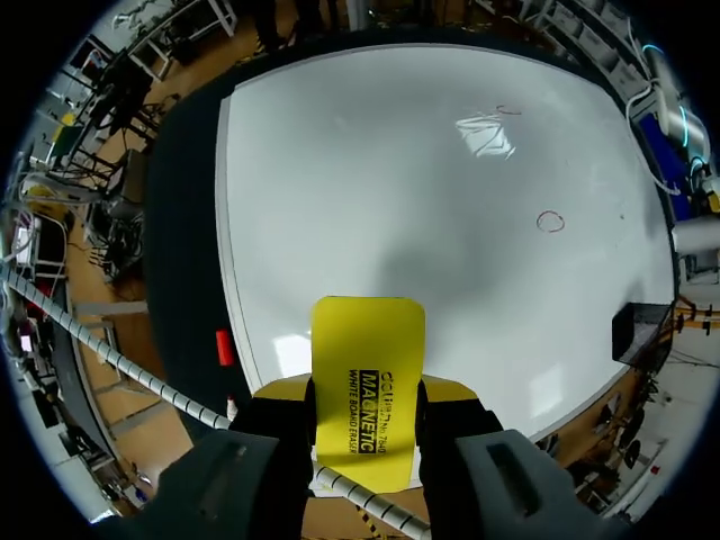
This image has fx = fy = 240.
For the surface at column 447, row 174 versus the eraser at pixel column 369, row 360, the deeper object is the surface at column 447, row 174.
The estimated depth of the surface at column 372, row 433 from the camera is 3.6 inches.
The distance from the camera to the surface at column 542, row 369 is 7.8 inches.
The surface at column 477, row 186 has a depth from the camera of 8.3 inches.
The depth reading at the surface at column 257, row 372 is 8.4 inches.
